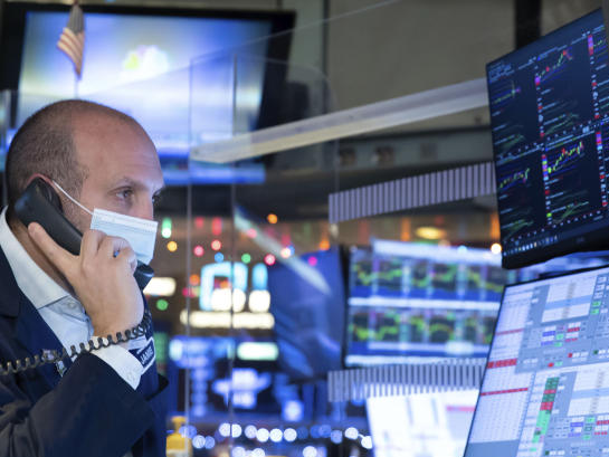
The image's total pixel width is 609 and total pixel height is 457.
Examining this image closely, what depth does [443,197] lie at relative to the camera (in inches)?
115

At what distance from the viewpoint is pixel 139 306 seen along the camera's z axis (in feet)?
6.08

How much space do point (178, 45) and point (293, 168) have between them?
2.25 m

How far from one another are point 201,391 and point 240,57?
3.17 ft

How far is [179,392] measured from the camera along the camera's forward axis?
3.39 metres

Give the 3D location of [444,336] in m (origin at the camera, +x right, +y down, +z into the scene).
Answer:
(0.37, 0.29, 3.22)

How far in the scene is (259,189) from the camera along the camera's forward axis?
11.2 feet

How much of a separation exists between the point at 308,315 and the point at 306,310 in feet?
0.06

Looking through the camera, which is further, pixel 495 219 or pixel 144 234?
pixel 495 219

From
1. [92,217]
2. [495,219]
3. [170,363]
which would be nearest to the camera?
[92,217]

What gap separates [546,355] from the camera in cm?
189

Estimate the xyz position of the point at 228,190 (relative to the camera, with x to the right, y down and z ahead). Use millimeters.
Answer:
(-218, -109, 3419)

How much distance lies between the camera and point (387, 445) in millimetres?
3183

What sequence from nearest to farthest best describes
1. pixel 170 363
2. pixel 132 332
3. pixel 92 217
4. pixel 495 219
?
pixel 132 332 → pixel 92 217 → pixel 495 219 → pixel 170 363

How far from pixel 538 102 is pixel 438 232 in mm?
1069

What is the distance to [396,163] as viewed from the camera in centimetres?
316

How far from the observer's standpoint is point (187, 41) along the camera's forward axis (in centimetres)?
545

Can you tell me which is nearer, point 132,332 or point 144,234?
point 132,332

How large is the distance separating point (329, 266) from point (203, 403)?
1.73ft

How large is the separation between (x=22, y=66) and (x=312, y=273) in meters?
2.56

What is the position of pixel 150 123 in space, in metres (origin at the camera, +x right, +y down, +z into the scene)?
(-0.46, -0.31, 3.52)

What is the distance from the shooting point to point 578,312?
1864mm
